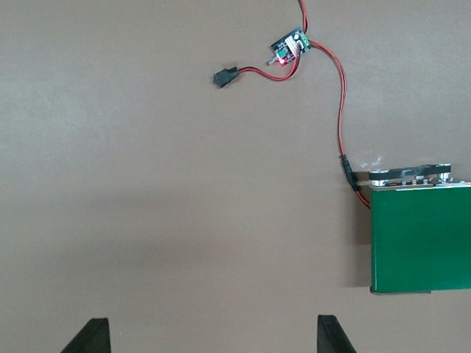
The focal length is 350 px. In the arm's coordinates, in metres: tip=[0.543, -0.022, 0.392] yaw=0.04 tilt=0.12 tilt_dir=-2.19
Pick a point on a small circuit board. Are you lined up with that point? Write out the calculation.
Small circuit board: pixel (286, 47)
Where the gripper would land: (250, 184)
Error right in the picture: about 0.055 m
Error up in the picture: about 0.204 m
Picture right, in the arm's axes = (cos(yaw), sin(yaw)) = (cos(0.04), sin(0.04)) = (0.999, 0.040)
Picture up, in the arm's axes = (-sin(yaw), cos(yaw)) = (-0.040, 0.999)
Move = error right * picture right + error up * picture up = 0.055 * (0.999, 0.040) + 0.204 * (-0.040, 0.999) = (0.047, 0.206) m
Target = tip + move = (0.543, -0.022) + (0.047, 0.206) = (0.590, 0.184) m
Length of the move = sqrt(0.047^2 + 0.206^2) = 0.211 m
Lined up (within 0.02 m)? 0.211 >= 0.02, so no
